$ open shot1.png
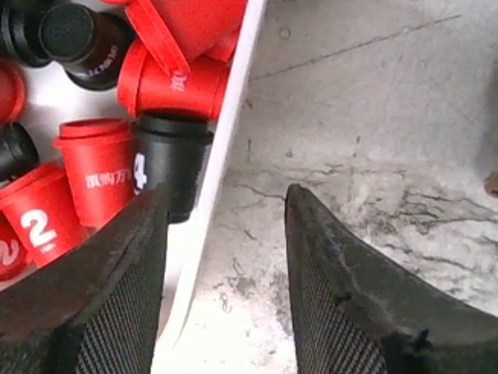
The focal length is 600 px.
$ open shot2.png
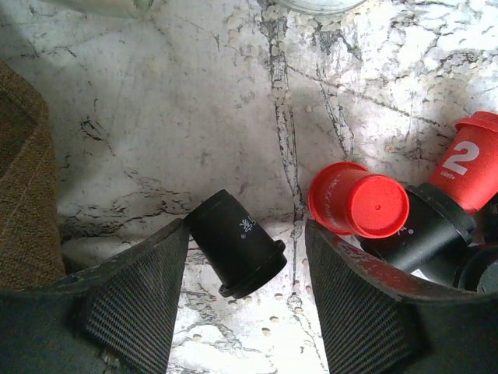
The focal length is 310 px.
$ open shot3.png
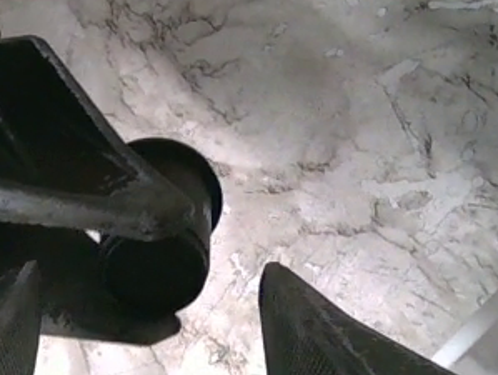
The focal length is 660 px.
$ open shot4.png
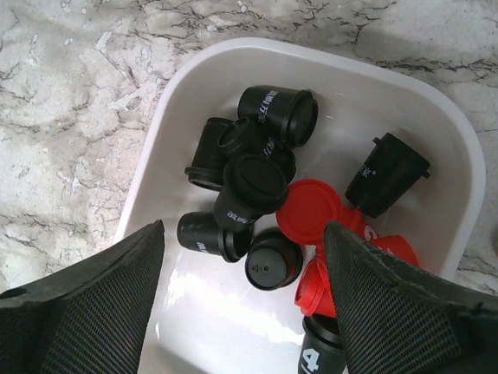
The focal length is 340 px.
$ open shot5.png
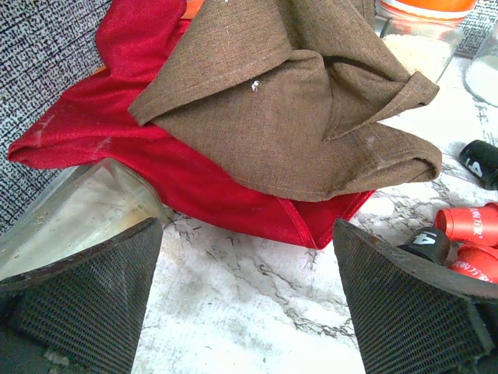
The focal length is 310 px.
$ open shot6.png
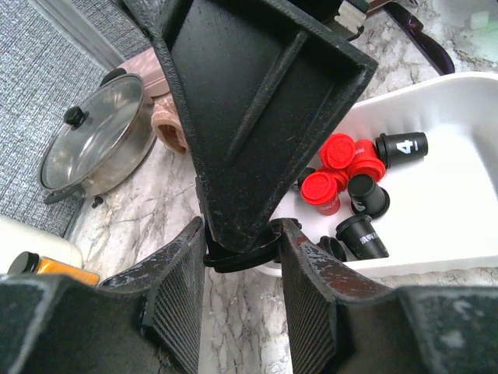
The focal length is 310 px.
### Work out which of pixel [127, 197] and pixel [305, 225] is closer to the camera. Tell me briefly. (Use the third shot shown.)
It looks like pixel [127, 197] is nearer.

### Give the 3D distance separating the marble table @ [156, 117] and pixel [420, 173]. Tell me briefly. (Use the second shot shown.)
Roughly 14.0 cm in a straight line.

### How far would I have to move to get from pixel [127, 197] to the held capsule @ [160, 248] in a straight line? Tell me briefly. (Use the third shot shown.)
Approximately 1.4 cm.

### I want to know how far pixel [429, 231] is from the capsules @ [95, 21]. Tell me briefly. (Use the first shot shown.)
Around 16.4 cm, point to point.

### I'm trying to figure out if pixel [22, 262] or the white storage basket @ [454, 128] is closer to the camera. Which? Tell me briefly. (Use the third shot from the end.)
That's the white storage basket @ [454, 128].

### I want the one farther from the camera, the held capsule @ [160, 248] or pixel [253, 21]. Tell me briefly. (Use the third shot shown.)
Pixel [253, 21].

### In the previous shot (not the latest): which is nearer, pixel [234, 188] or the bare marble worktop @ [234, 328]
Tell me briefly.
That would be the bare marble worktop @ [234, 328].

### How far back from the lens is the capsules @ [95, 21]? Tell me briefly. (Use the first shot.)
Maybe 23.6 cm.

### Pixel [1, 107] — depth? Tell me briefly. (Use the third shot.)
15.6 cm or so.

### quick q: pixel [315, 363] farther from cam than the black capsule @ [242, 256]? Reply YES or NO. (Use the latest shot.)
NO.

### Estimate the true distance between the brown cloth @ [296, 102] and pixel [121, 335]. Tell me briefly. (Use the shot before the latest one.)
It's about 21.6 cm.

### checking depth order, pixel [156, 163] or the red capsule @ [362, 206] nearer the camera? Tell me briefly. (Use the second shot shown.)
Should be the red capsule @ [362, 206].

